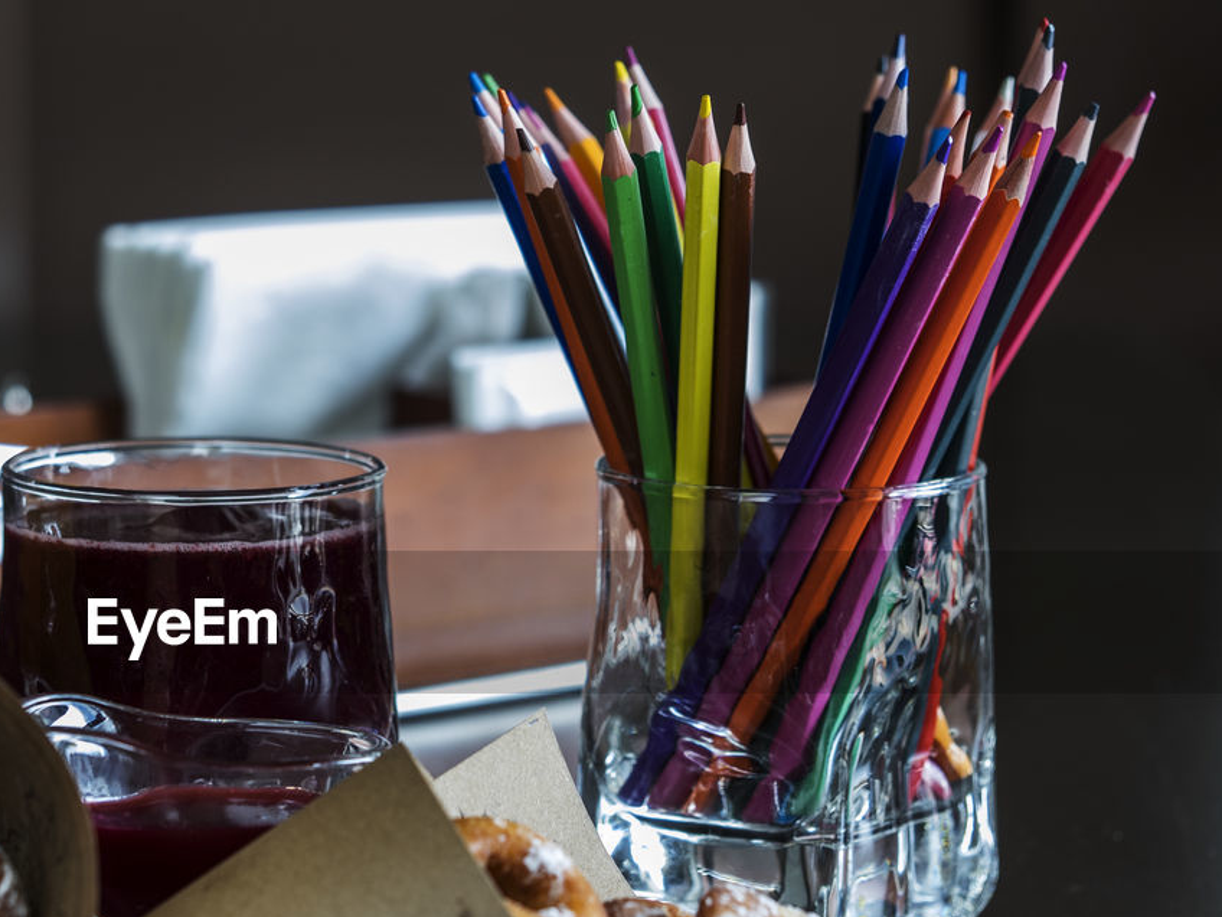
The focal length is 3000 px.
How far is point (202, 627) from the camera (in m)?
0.642
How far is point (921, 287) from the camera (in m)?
0.641
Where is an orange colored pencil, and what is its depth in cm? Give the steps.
Location: (884, 444)
Opposite edges: (701, 799), (1028, 156)
Span in the image = √((1028 − 701)² + (799 − 156)²) = 721 px
Physical span ≈ 15.7 cm
Distance = focal length × physical span ÷ span in the image = 3000 × 15.7 ÷ 721 = 65.3 cm
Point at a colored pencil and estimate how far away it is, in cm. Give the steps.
Location: (784, 476)
Opposite edges: (634, 803), (940, 172)
Span in the image = √((940 − 634)² + (803 − 172)²) = 701 px
Physical span ≈ 15.5 cm
Distance = focal length × physical span ÷ span in the image = 3000 × 15.5 ÷ 701 = 66.3 cm
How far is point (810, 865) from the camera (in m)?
0.671
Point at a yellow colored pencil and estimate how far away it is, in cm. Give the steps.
Location: (692, 392)
Opposite edges: (675, 681), (709, 100)
Span in the image = √((709 − 675)² + (681 − 100)²) = 582 px
Physical span ≈ 12.9 cm
Distance = focal length × physical span ÷ span in the image = 3000 × 12.9 ÷ 582 = 66.5 cm
